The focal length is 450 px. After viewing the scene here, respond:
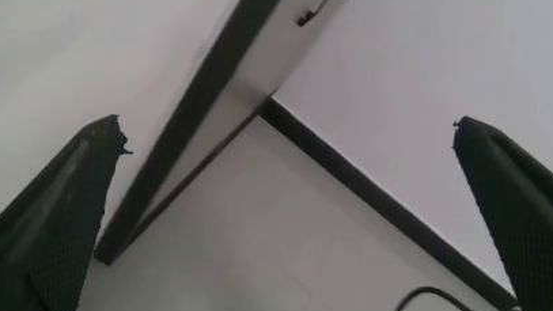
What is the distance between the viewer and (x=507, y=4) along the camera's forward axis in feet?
2.536

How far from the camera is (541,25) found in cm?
77.2

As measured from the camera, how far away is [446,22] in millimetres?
824

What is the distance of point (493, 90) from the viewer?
0.857 m

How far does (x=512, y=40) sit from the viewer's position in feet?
2.625

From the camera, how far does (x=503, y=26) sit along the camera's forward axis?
79.3 centimetres
